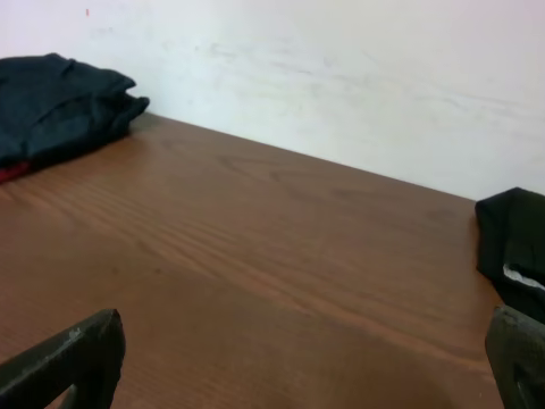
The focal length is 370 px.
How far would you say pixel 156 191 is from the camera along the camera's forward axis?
49.4cm

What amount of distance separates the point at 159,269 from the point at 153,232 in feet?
0.21

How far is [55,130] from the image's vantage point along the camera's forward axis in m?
0.54

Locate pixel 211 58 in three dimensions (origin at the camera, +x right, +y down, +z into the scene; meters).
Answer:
(-0.104, -0.255, 0.652)

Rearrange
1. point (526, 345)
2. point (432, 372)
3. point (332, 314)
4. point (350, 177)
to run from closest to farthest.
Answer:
point (526, 345) → point (432, 372) → point (332, 314) → point (350, 177)

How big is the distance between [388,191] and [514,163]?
189mm

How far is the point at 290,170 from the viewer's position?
59.0 centimetres

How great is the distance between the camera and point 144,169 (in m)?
0.55

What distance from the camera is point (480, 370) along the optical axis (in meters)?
0.29

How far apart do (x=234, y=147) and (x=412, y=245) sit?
0.35 metres

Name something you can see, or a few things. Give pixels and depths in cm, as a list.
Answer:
- white wall (397, 78): 53.8 cm

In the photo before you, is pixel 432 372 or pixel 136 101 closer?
pixel 432 372

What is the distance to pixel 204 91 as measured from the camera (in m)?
0.69

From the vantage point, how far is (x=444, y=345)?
309mm

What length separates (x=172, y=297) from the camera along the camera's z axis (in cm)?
33.7

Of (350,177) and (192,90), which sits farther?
(192,90)

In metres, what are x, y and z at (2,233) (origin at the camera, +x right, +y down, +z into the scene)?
(-0.272, 0.029, 0.394)

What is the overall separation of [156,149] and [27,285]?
0.32 meters
